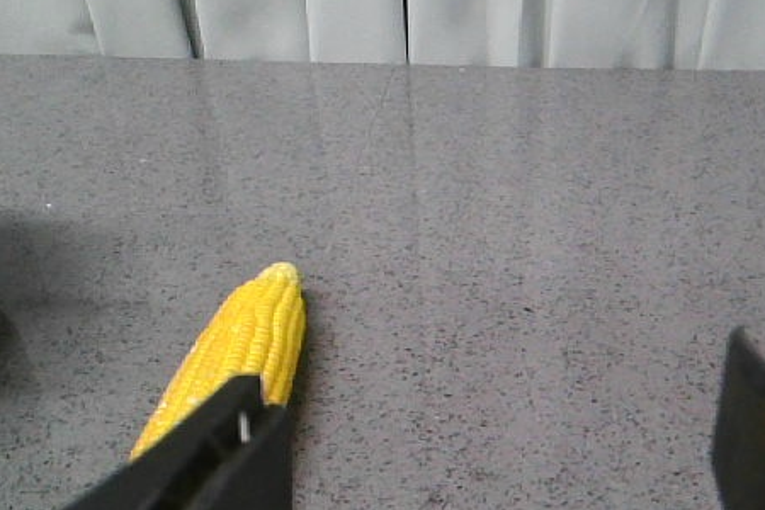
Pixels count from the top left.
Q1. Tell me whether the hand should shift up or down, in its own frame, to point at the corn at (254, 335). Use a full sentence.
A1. In the gripper's own frame, the vertical direction toward the corn at (254, 335) is down.

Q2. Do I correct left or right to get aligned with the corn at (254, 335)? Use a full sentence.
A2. With respect to the fingers, the corn at (254, 335) is located on the left.

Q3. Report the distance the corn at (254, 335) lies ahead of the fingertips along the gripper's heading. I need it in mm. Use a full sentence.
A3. In the pointing direction, the distance still to close between the jaws and the corn at (254, 335) is 232 millimeters.

